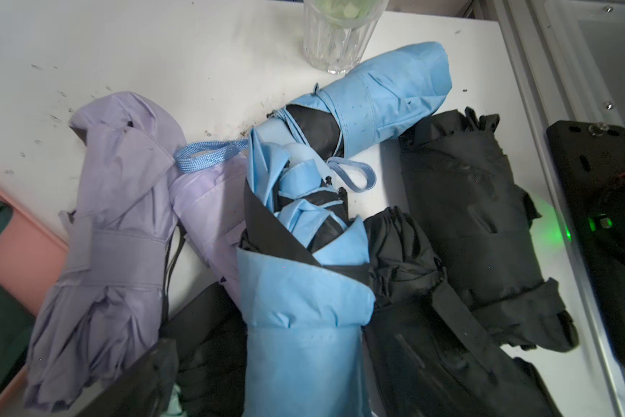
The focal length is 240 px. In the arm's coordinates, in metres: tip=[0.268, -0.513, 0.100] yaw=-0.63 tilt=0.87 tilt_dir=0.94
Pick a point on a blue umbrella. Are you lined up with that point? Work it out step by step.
Blue umbrella: pixel (301, 317)
Spot straight below the gripper: (283, 347)
Gap right in the picture ~ 0.007 m
Gap up in the picture ~ 0.010 m
Picture right, in the arm's axes = (cos(yaw), sin(yaw)) = (cos(-0.63), sin(-0.63)) = (0.808, -0.589)
Picture up, in the arm's axes = (-sin(yaw), cos(yaw)) = (0.589, 0.808)
Move = gap right * picture right + gap up * picture up = 0.007 * (0.808, -0.589) + 0.010 * (0.589, 0.808) = (0.012, 0.004) m
Goal = tip + move = (0.268, -0.513) + (0.012, 0.004) = (0.280, -0.509) m
Distance to move = sqrt(0.012**2 + 0.004**2) = 0.013 m
Lined up (within 0.02 m)? 0.013 < 0.02, so yes
